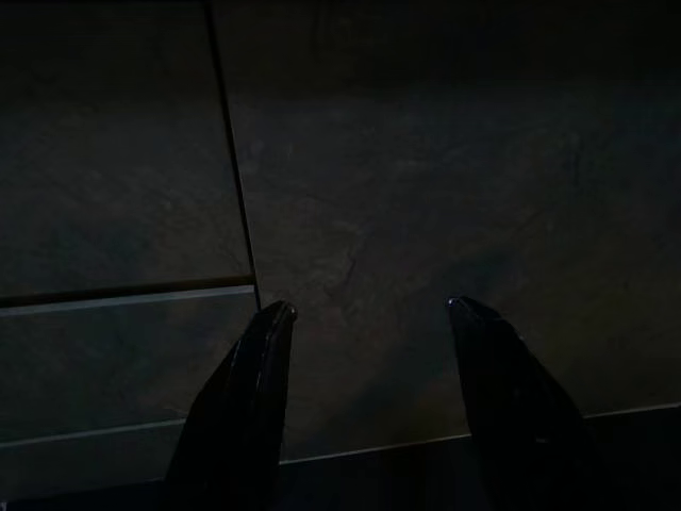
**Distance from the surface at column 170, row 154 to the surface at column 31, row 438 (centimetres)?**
38.2 centimetres

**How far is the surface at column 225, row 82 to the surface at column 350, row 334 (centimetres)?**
24.1 centimetres

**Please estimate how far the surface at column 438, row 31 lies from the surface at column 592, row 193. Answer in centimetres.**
16.4 centimetres

